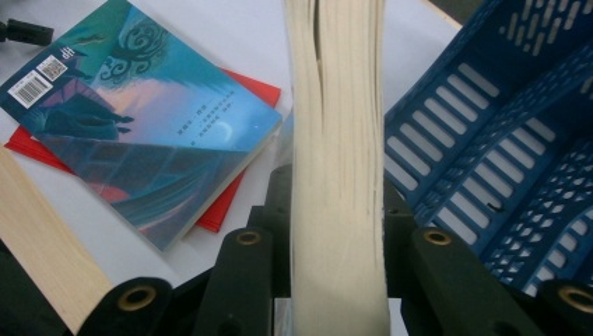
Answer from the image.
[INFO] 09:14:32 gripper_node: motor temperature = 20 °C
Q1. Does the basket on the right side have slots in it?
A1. Yes, the basket has rows of slots in it.

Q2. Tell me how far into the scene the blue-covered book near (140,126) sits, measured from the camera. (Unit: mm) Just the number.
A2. 293

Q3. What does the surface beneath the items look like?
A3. The items are on a plain, white surface.

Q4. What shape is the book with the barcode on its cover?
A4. The book is rectangular.

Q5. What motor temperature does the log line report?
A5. 20 °C

